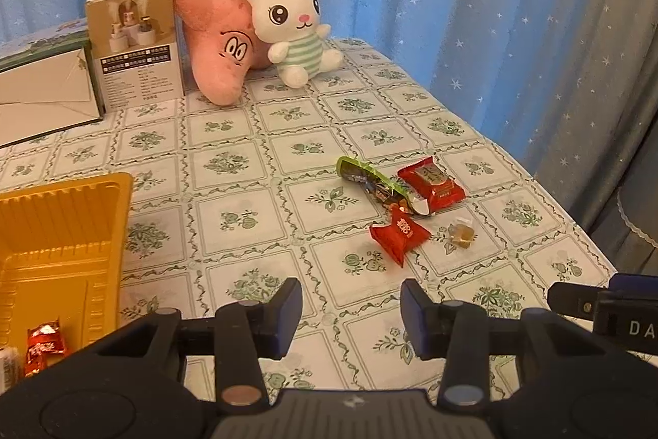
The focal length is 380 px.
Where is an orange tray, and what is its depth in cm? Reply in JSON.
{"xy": [38, 254], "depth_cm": 29.8}
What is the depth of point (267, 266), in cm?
33.6
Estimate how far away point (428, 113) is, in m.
0.56
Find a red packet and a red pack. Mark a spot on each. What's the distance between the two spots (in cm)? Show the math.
Red packet: at (403, 234), depth ≈ 34.7 cm
Red pack: at (432, 183), depth ≈ 40.2 cm
Gap in the image plane ≈ 6.1 cm
Depth gap = 40.2 − 34.7 = 5.5 cm
Distance = √(gap in the image plane² + depth gap²) = √(6.1² + 5.5²) = 8.2 cm
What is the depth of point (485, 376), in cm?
6.5
